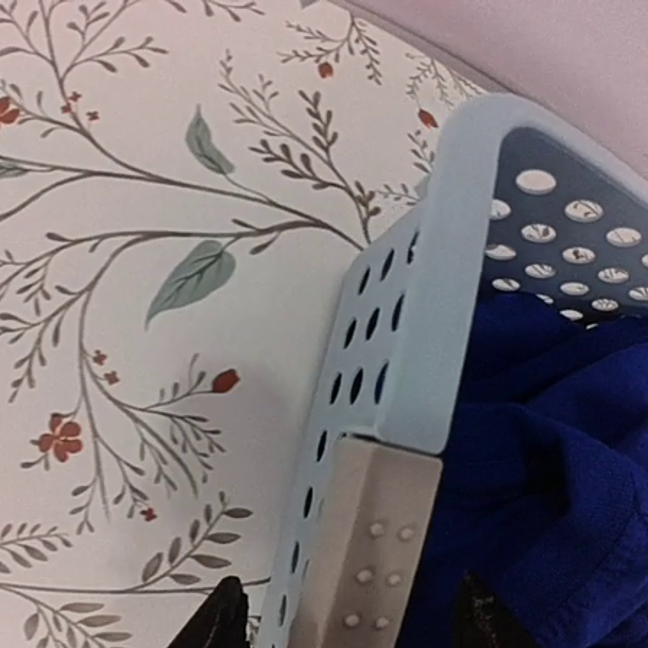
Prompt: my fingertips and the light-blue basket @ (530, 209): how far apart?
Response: Approximately 9.2 centimetres.

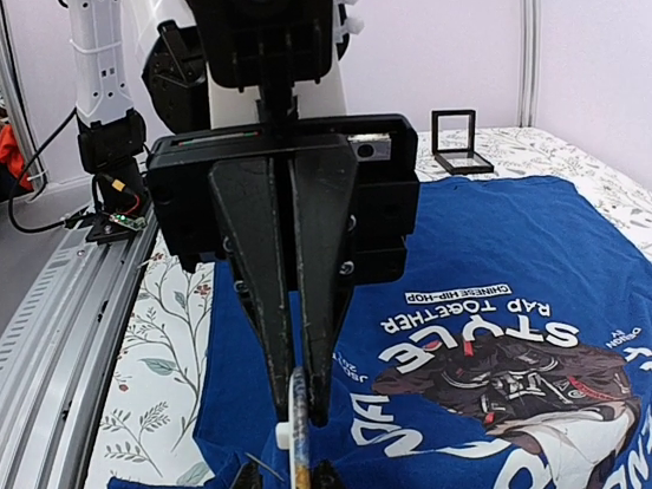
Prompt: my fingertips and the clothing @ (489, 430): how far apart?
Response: Approximately 16.9 centimetres.

